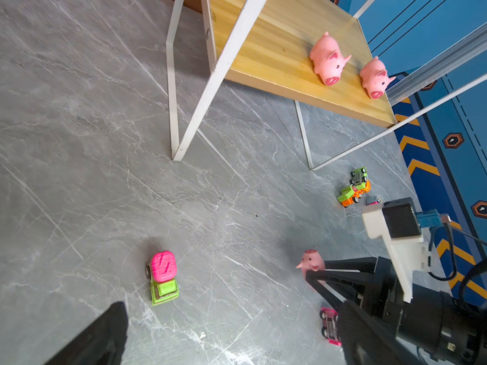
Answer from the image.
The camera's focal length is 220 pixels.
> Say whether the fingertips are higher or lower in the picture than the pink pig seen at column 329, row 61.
lower
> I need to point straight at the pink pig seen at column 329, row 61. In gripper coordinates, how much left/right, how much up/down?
right by 10.4 cm / up by 9.9 cm
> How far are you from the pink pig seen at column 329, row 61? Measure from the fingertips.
24.6 cm
